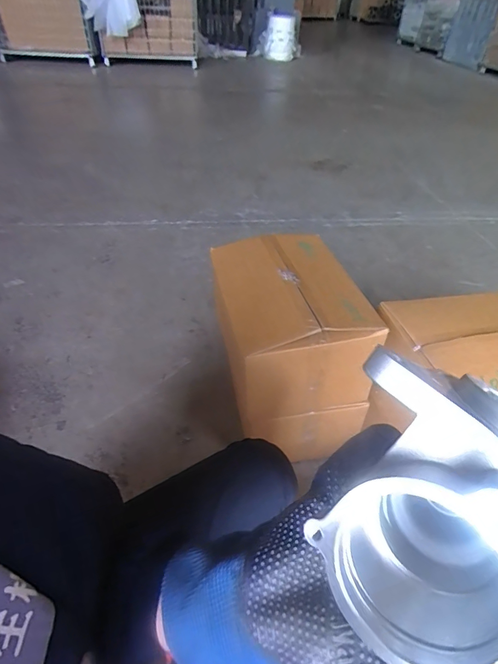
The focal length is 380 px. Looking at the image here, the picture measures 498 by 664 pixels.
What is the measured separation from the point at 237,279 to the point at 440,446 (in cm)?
68.1

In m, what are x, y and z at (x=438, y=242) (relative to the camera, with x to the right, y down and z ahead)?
(0.834, -0.395, 1.687)

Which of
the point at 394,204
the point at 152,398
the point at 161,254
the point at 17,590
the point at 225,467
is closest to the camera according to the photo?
the point at 17,590

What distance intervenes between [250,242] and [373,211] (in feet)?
3.98

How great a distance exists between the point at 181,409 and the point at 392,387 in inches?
35.47

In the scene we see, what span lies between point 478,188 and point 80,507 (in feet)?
7.91

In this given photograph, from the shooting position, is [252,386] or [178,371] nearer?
[252,386]

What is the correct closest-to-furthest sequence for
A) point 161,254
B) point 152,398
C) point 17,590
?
point 17,590
point 152,398
point 161,254

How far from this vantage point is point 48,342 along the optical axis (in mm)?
1188

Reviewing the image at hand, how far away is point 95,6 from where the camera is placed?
1795mm

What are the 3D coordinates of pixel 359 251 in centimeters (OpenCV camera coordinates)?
(47.6, -34.5, 164.4)

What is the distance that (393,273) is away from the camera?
5.160ft

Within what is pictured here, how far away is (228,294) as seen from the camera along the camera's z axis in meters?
0.80

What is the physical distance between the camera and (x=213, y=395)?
102.7 cm

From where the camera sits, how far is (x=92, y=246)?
156.2 centimetres

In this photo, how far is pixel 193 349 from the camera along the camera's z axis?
117.0 cm

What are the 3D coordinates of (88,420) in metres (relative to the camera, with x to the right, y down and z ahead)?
(-0.426, 0.235, 1.018)

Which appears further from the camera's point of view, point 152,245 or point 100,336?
point 152,245

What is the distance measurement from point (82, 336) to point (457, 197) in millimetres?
1933

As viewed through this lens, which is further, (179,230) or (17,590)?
(179,230)

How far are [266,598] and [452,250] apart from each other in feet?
5.76

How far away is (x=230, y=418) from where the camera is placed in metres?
0.98

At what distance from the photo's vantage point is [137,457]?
94.3cm
